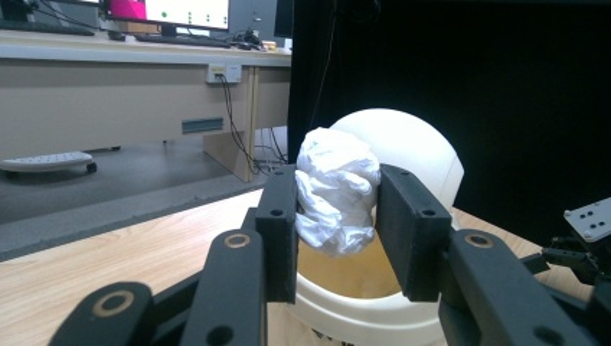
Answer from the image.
Could you check if the crumpled white paper wad located at (336, 199) is closer to the camera than 0.17m?
yes
Distance between the crumpled white paper wad located at (336, 199) and pixel (382, 41) please
(in m) Digits only.
1.224
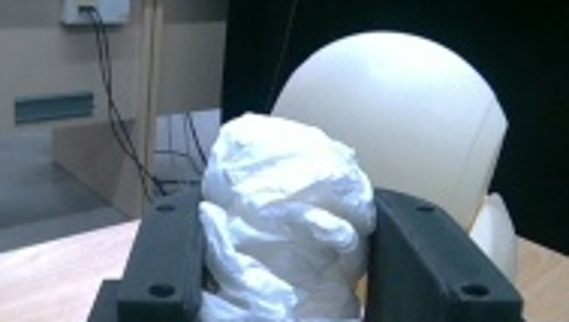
Could you check if the crumpled white paper wad located at (281, 239) is closer to the camera than 0.07m?
no
Distance between the crumpled white paper wad located at (281, 239) and the bin located at (395, 112) please
(in m) Digits only.
0.157
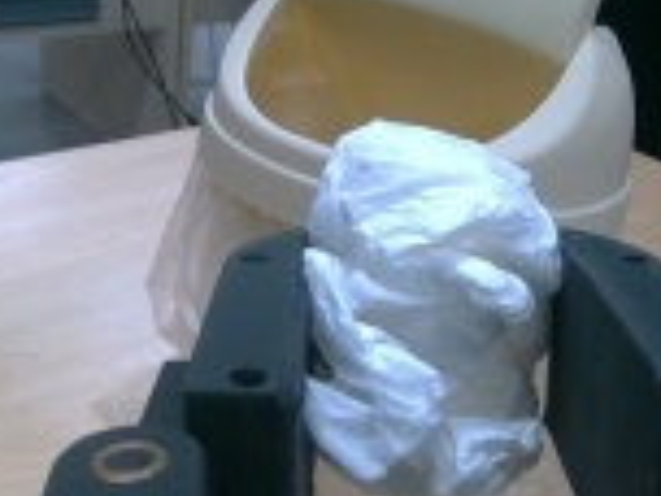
Could you check if the crumpled white wad located at (423, 306) is closer to the camera than 0.06m?
no
Distance between pixel (58, 197) and the crumpled white wad located at (423, 306) please
(in m) Digits only.
0.458
